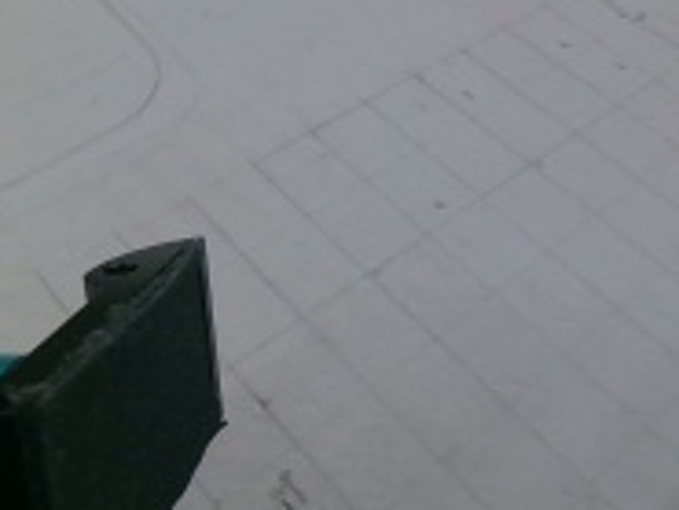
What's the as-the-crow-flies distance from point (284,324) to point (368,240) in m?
0.032 m
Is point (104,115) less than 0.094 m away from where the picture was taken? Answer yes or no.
No
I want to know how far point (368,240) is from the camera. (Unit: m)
0.201 m
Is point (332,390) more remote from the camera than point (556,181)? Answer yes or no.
No
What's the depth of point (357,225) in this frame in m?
0.204 m
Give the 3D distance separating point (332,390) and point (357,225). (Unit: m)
0.047 m
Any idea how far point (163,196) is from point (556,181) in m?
0.104 m
